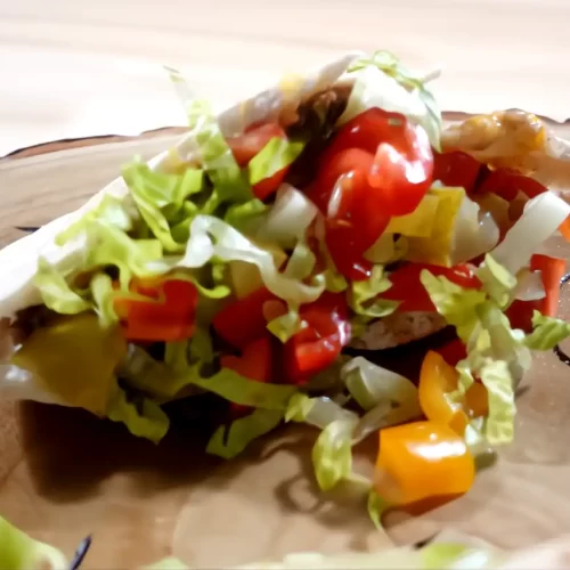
The z-distance from the camera to the shredded lettuce located at (485,342) is 0.252 m.
The distance of the diced tomato located at (349,210) from the shredded lettuce located at (485,342) is about 0.039 m.
The estimated distance from the orange bell pepper piece located at (422,463) to the green lettuce shred located at (217,154) is 0.069 m.
The green lettuce shred located at (217,154) is at a depth of 0.237 m.
The depth at the orange bell pepper piece located at (422,463) is 0.234 m.
